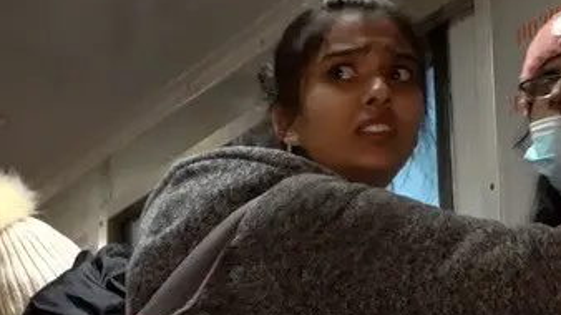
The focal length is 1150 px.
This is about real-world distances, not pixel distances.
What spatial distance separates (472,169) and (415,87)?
3.30 feet

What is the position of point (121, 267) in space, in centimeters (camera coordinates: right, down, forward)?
(-24, 17, 174)

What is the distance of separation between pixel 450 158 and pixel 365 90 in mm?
1176

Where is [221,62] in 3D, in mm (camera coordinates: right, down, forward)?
(-157, -254, 3089)

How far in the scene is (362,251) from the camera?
0.96 m

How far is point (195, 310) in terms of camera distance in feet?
3.28

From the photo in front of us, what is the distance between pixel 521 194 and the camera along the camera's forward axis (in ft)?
6.76

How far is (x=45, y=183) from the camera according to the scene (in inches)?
158

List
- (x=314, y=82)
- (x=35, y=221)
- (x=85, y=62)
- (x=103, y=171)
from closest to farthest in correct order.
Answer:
(x=314, y=82) < (x=35, y=221) < (x=85, y=62) < (x=103, y=171)

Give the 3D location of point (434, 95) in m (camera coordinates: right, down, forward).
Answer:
(0.33, -0.13, 2.50)

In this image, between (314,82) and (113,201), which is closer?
(314,82)

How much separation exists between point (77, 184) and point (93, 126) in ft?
1.23

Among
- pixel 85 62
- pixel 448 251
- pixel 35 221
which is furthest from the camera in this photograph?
pixel 85 62

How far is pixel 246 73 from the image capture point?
2.99 m

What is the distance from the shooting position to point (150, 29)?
9.70ft

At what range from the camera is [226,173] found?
1.09 m

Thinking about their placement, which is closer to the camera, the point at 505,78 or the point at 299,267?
the point at 299,267

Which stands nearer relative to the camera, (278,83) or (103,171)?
(278,83)

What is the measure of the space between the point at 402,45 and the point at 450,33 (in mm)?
1152

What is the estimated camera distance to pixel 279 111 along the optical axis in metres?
1.35

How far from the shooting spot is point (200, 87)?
10.4 ft

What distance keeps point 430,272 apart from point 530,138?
31.5 inches

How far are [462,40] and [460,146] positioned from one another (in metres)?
0.23
